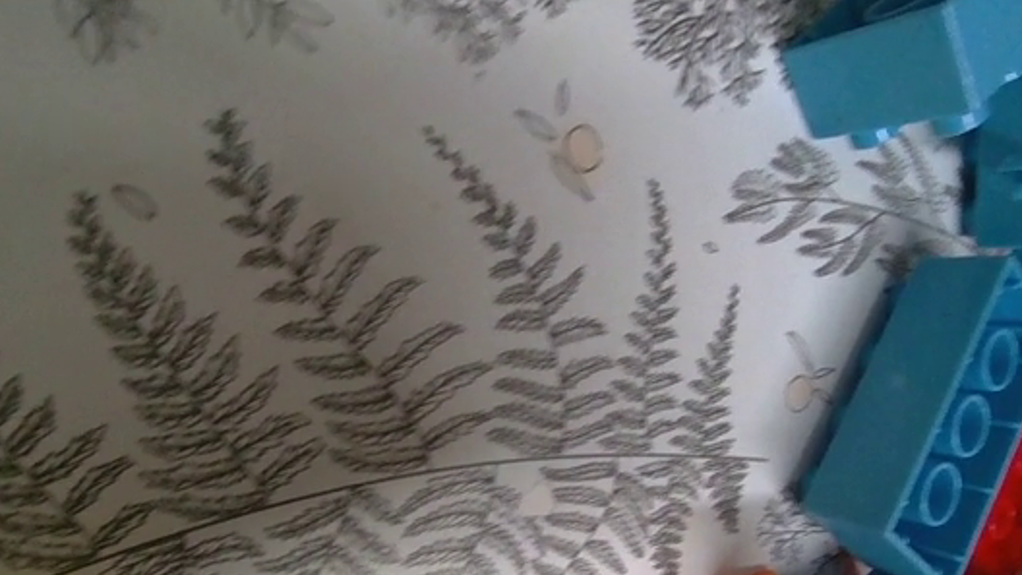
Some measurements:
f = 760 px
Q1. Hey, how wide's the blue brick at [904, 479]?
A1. approx. 3.6 centimeters

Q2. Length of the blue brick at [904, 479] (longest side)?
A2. approx. 6.7 centimeters

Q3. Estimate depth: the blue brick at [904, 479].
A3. approx. 14.2 centimeters

